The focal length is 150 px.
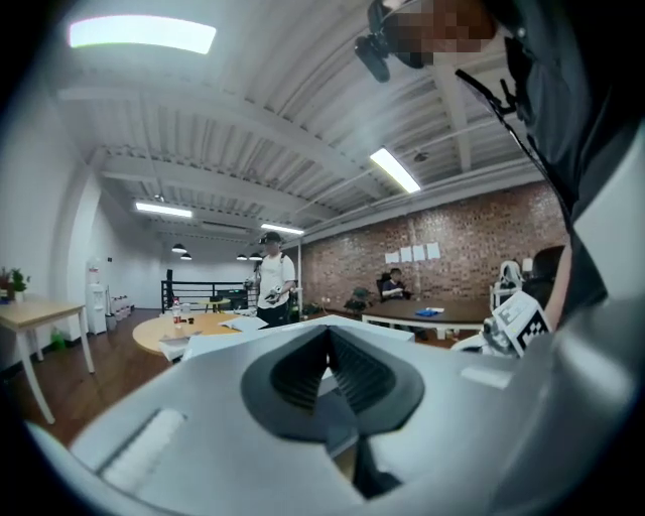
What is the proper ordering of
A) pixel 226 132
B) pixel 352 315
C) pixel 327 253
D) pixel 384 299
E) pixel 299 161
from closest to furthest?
pixel 226 132 → pixel 299 161 → pixel 384 299 → pixel 352 315 → pixel 327 253

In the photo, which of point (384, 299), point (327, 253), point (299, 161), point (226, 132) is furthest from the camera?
point (327, 253)

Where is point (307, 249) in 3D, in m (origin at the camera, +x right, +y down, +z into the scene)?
(-0.571, -0.078, 5.225)

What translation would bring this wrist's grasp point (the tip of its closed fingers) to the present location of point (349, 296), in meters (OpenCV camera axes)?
(0.627, 1.109, 3.693)

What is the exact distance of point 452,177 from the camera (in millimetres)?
1903

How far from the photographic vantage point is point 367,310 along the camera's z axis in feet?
4.771

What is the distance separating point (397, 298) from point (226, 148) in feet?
11.859

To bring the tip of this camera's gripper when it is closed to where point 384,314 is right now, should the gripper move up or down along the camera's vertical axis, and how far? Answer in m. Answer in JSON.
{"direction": "down", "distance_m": 0.504}

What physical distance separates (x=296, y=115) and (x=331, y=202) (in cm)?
235.3

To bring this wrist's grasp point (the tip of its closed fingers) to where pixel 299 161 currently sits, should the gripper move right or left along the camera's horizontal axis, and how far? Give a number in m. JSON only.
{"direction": "left", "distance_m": 0.398}

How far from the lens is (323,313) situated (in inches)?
157.35

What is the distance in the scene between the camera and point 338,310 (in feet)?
13.169

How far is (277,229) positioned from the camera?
367.5 cm

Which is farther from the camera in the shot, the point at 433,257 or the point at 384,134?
the point at 433,257

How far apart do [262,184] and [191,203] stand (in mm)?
2033

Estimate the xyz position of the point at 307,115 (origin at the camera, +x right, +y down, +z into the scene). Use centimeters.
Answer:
(-19.0, -156.2, 139.9)

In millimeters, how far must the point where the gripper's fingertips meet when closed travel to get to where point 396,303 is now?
1809

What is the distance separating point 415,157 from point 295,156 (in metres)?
1.664

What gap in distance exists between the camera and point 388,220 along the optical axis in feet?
10.589

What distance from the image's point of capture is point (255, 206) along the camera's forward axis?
356.3cm

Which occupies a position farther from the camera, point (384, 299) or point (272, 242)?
point (384, 299)

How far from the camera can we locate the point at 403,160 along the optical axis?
2142 mm

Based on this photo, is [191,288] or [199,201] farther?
[191,288]

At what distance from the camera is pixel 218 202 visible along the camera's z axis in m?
3.115

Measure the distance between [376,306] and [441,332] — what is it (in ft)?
4.342

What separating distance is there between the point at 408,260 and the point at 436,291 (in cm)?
80.8

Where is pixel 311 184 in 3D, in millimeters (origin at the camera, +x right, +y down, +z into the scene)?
(-249, -1328, 2886)
